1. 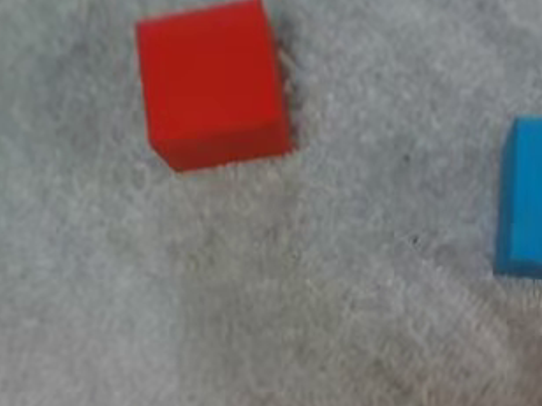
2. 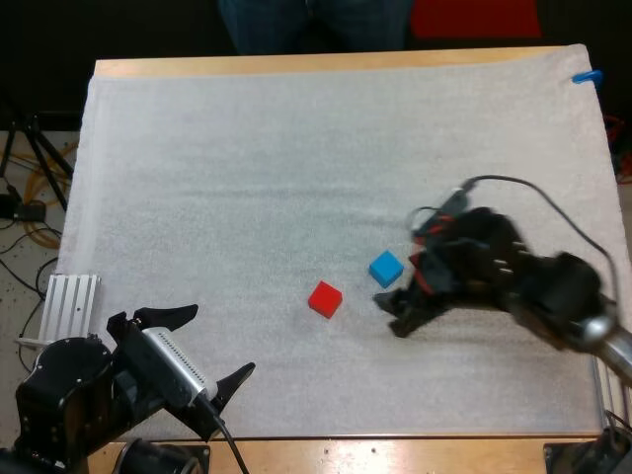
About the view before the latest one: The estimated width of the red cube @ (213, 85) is four centimetres.
